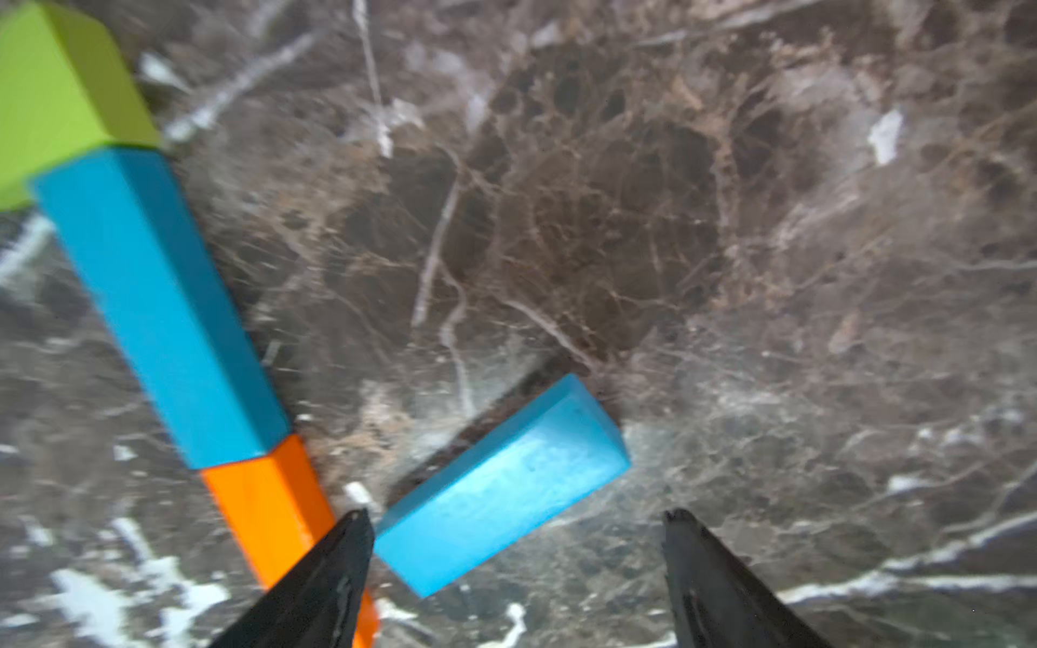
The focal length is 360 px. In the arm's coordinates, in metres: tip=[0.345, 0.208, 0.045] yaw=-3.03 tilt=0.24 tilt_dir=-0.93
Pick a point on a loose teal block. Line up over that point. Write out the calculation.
Loose teal block: at (500, 483)
Spot straight below the gripper: (523, 488)
Offset right in the picture ≈ -0.007 m
Offset up in the picture ≈ 0.002 m
Picture right, in the arm's axes = (cos(yaw), sin(yaw)) = (cos(-3.03), sin(-3.03)) = (-0.994, -0.111)
Picture up, in the arm's axes = (-sin(yaw), cos(yaw)) = (0.111, -0.994)
Move = offset right × picture right + offset up × picture up = -0.007 × (-0.994, -0.111) + 0.002 × (0.111, -0.994) = (0.007, -0.001) m
New position = tip + move = (0.345, 0.208) + (0.007, -0.001) = (0.352, 0.207) m
Length of the move = √(0.007² + (-0.001)²) = 0.007 m
Already lined up (within 0.02 m)? 0.007 < 0.02, so yes
